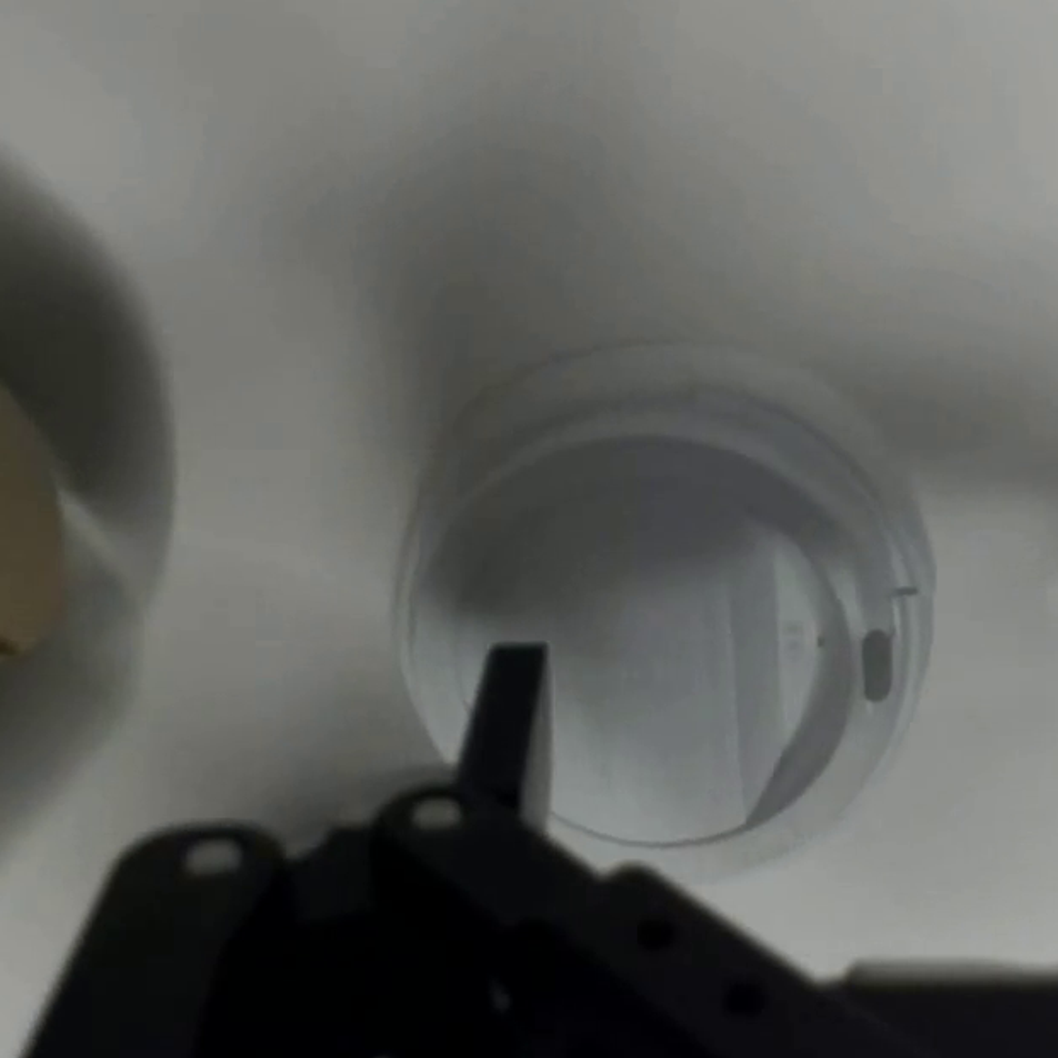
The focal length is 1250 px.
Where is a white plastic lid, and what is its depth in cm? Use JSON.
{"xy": [663, 525], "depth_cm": 18.1}
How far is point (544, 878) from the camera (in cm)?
10.1
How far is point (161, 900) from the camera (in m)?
0.10
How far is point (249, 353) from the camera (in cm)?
19.0
